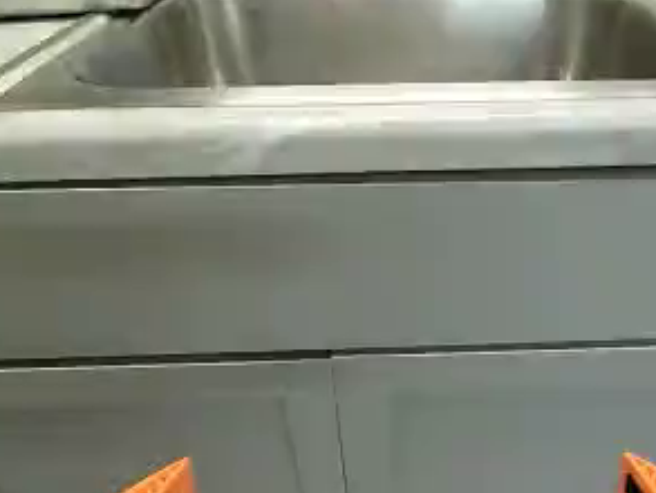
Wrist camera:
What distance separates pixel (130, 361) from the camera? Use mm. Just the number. 502
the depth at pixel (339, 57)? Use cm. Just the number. 79.1
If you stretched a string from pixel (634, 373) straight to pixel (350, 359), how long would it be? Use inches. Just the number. 11.2
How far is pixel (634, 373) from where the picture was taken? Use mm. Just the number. 486
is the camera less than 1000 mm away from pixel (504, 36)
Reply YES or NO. YES
